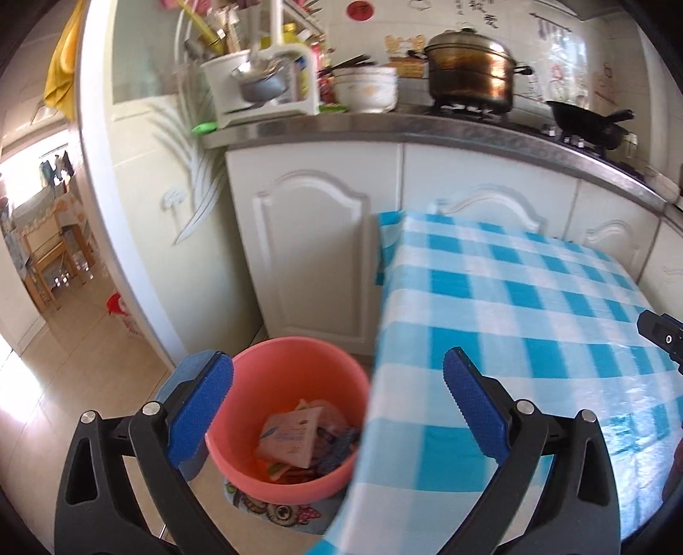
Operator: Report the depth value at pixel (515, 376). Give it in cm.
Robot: about 19.7cm
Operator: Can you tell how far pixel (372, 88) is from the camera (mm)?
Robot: about 397mm
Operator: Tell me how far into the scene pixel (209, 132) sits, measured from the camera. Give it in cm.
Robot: about 48.8cm
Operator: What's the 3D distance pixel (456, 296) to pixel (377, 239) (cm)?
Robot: about 30.3cm
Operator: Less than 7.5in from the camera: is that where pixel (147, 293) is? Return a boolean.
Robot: false
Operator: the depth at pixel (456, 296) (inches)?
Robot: about 11.7in
